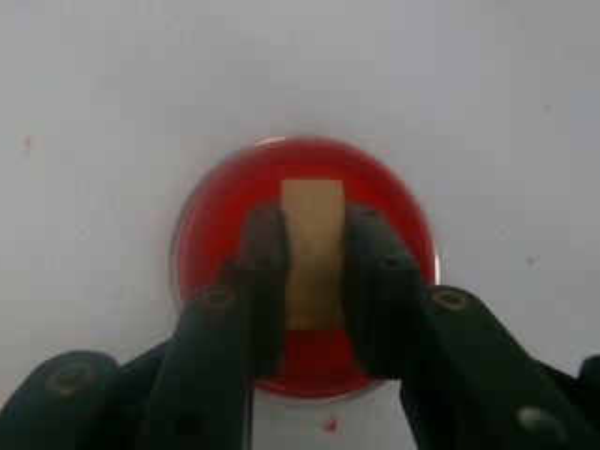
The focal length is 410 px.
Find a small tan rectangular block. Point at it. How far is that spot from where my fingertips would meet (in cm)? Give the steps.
Where the fingertips would meet: pixel (308, 256), depth: about 11.2 cm
Small tan rectangular block: pixel (314, 248), depth: about 9.4 cm
Forward = object depth - fingertip depth = 9.4 - 11.2 = -1.8 cm
Right of the fingertips: about 0.0 cm
Down from the fingertips: about -0.3 cm
Distance = sqrt(forward^2 + right^2 + down^2) = sqrt((-1.8)^2 + 0.0^2 + (-0.3)^2) = 1.8 cm
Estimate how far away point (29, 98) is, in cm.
13.6
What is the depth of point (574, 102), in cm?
15.6
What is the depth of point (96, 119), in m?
0.136
